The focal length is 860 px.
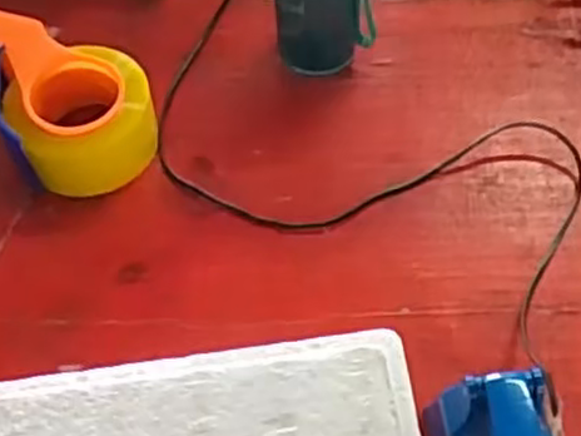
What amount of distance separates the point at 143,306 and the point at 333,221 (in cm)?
16.3

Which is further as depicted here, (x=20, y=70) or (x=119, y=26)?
(x=119, y=26)

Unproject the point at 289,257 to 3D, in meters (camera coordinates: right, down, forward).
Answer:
(0.000, 0.031, 0.684)

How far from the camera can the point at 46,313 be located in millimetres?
655

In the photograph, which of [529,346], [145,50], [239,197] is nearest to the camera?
[529,346]

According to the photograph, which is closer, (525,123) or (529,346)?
(529,346)

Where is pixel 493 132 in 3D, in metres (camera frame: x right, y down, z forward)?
(0.175, -0.074, 0.729)

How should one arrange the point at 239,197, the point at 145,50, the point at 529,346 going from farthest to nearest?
1. the point at 145,50
2. the point at 239,197
3. the point at 529,346

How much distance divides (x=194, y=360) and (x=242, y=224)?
148 millimetres

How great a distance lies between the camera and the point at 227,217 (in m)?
0.697

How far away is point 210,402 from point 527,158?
342mm

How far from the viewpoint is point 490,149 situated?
2.363ft

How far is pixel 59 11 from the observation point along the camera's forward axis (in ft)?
2.667

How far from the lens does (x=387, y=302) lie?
0.660 metres

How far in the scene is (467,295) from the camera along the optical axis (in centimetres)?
65.7

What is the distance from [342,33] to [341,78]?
0.181 ft

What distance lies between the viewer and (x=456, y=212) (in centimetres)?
69.3

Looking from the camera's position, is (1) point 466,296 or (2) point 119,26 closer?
(1) point 466,296

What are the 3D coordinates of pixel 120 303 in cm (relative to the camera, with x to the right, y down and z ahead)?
(-12.8, 6.5, 66.2)

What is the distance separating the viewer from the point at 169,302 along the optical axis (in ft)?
2.188

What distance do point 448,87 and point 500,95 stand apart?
4.6 centimetres

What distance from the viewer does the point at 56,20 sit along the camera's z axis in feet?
2.651

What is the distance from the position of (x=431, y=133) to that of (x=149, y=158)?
9.32 inches
